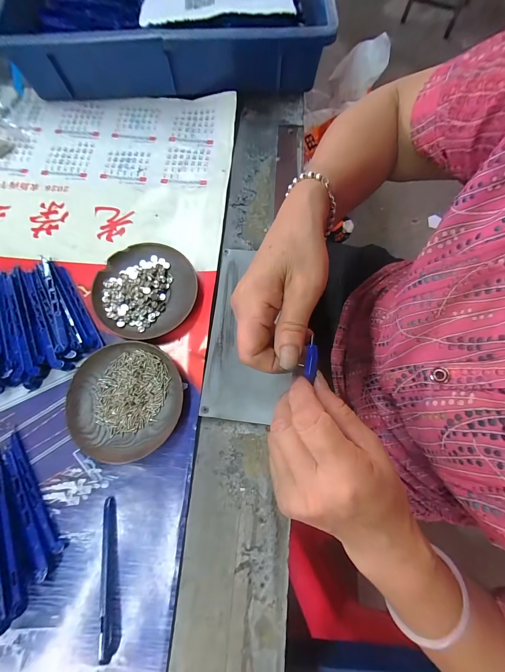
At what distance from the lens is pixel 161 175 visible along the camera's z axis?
0.369m

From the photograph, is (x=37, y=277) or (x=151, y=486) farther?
(x=37, y=277)

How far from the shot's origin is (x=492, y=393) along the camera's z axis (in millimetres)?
213

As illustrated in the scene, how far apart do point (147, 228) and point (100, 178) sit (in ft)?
0.334

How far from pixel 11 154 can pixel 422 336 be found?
56.2 cm

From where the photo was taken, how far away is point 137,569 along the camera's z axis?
253 mm

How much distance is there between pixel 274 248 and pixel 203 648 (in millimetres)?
343

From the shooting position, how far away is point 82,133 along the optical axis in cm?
38.4

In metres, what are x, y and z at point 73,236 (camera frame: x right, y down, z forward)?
(-0.225, -0.124, 0.343)

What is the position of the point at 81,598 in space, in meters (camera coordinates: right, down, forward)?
(-0.154, 0.237, 0.247)

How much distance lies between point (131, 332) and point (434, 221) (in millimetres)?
1310

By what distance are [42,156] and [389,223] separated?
3.906ft

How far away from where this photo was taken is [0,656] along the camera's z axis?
0.235 meters

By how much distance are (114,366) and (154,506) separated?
0.476 ft

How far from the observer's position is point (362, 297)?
0.394m

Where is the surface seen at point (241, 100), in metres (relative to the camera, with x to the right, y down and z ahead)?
(-0.016, -0.336, 0.391)

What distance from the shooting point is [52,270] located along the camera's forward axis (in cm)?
32.4

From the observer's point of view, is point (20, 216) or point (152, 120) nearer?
point (20, 216)

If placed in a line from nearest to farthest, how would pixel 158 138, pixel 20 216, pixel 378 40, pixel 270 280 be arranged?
1. pixel 270 280
2. pixel 20 216
3. pixel 158 138
4. pixel 378 40

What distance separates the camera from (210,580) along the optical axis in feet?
0.822

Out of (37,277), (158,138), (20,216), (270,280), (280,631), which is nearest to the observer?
(270,280)

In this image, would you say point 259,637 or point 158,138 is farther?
point 158,138

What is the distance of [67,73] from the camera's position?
0.364m
